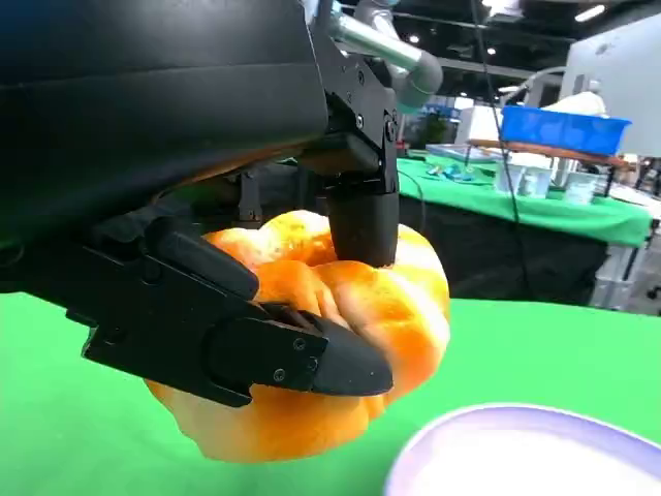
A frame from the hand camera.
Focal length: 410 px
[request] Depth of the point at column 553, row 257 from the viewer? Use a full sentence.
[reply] Along the camera's viewing axis, the point at column 553, row 257 is 79.5 centimetres out.
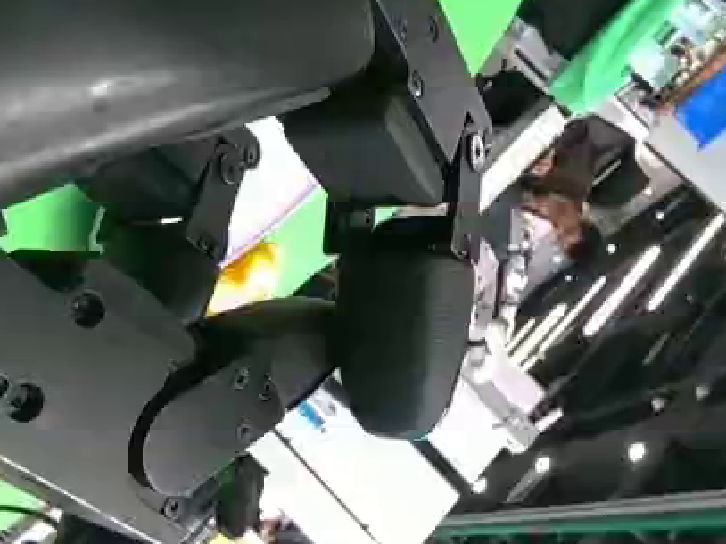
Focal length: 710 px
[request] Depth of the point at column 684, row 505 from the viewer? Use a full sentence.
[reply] Along the camera's viewing axis, the point at column 684, row 505 is 363.0 centimetres out.
